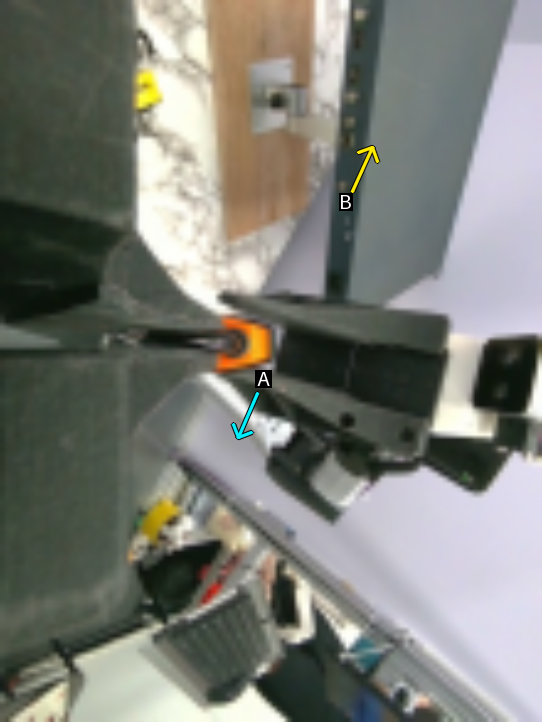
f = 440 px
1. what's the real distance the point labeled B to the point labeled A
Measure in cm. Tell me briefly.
About 63.1 cm apart.
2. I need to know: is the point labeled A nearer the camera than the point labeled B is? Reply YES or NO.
NO
